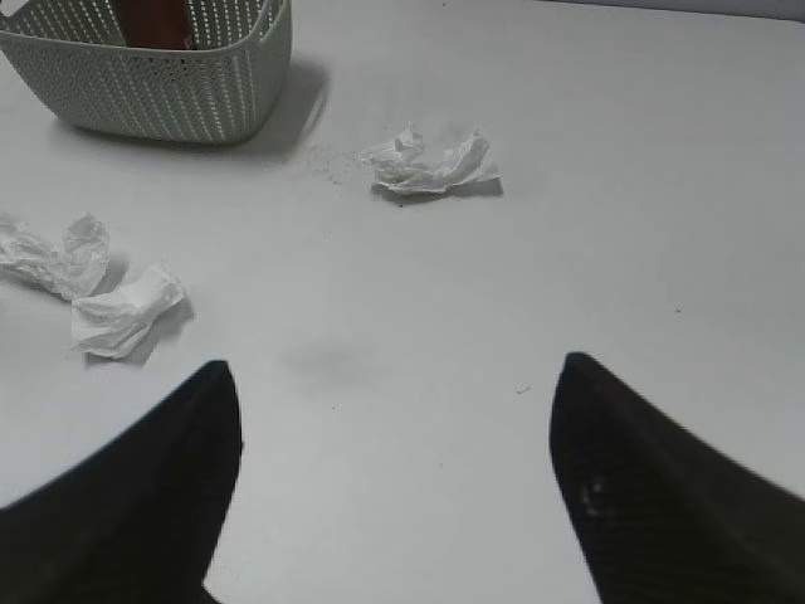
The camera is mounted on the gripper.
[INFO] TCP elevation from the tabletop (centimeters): 21.7
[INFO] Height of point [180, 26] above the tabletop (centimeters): 3.7
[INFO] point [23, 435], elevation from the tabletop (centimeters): 0.0
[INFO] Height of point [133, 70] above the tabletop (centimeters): 8.5
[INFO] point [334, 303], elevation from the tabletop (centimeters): 0.0
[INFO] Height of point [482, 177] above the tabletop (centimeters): 1.6
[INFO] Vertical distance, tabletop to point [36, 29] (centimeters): 6.0
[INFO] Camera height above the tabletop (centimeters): 32.8
